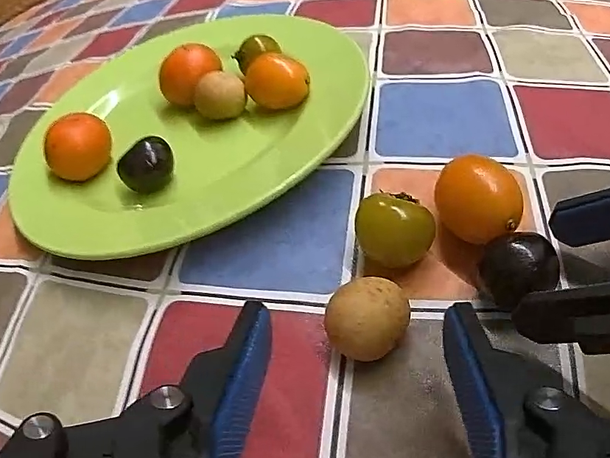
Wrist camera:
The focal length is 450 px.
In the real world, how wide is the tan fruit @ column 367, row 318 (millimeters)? roughly 26 millimeters
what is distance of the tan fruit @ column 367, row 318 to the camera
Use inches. roughly 5 inches
